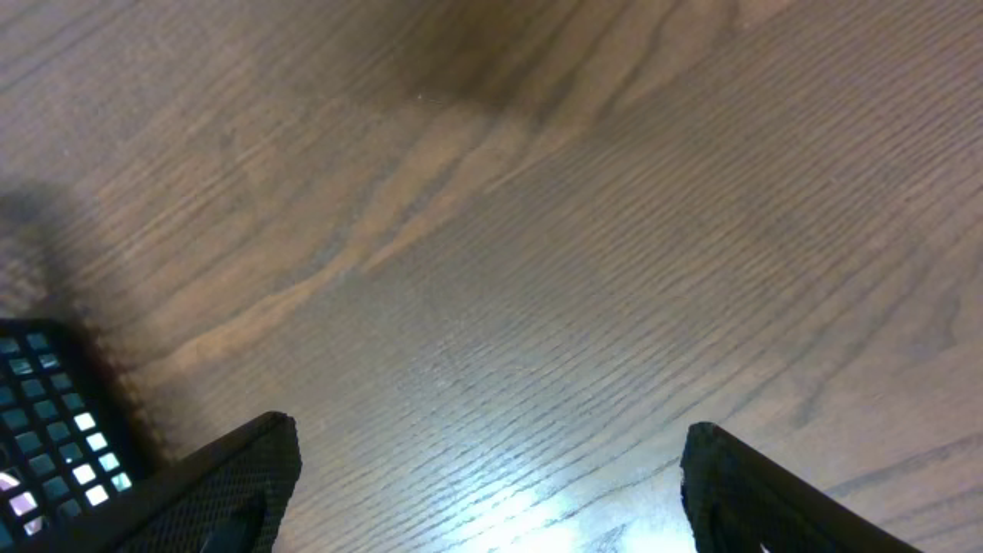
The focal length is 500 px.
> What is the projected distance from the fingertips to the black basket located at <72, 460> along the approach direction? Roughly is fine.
11 centimeters.
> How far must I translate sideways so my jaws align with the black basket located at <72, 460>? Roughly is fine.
20 centimeters to the left.
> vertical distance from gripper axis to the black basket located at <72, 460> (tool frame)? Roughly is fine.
11 centimeters down.
